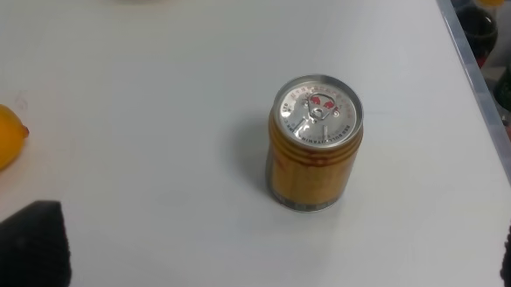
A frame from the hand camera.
The gold can seen at (x=314, y=143), left of the hand or right of it?
right
How far does the hand have to reach forward to get level with the gold can seen at (x=314, y=143)? I need it in centimetres.
20 cm
